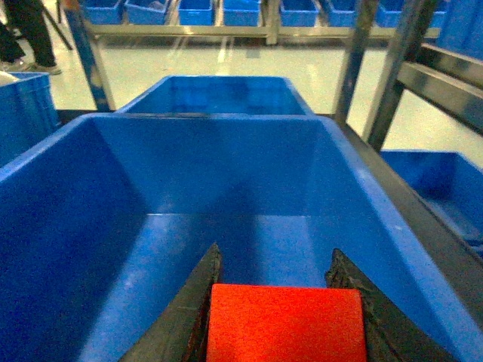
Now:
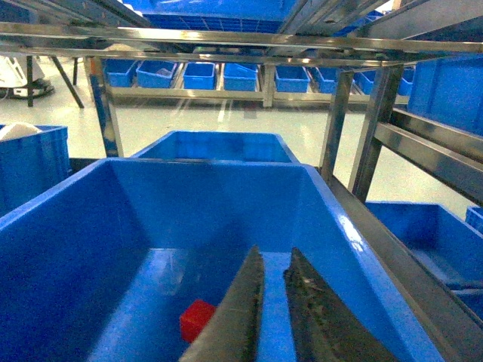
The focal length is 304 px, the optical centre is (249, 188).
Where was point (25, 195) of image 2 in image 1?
[10, 154]
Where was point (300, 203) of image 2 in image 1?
[316, 162]
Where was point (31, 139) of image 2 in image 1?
[7, 89]
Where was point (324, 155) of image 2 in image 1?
[337, 101]
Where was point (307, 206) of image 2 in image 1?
[325, 167]
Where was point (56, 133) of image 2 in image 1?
[36, 82]
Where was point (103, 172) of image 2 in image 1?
[86, 130]
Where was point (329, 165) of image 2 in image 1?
[343, 112]
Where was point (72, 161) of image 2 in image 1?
[60, 113]
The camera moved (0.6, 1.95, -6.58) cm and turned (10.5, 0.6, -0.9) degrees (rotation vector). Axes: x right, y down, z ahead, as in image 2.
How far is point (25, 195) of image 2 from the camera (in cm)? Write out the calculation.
Same point in image 1: (10, 154)
Lens distortion: small
Without the rotation = (10, 154) rotated by (-10.5, -0.6, 0.9) degrees = (6, 206)
Parallax in x = 6 − 25 = -19 px
Pixels from centre = 6 − 249 = -243 px
Depth = (focal length × move right − pixels from centre × move ahead) ÷ parallax = (304 × 0.6 − (-243) × (-6.58)) ÷ (-19) = (182.4 − 1598.94) ÷ (-19) = -1416.54 ÷ (-19) = 74.6 cm
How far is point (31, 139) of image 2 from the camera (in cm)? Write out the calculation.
Same point in image 1: (7, 89)
Lens distortion: small
Without the rotation = (7, 89) rotated by (-10.5, -0.6, 0.9) degrees = (13, 144)
Parallax in x = 13 − 31 = -18 px
Pixels from centre = 13 − 249 = -236 px
Depth = (focal length × move right − pixels from centre × move ahead) ÷ parallax = (304 × 0.6 − (-236) × (-6.58)) ÷ (-18) = (182.4 − 1552.88) ÷ (-18) = -1370.48 ÷ (-18) = 76.1 cm
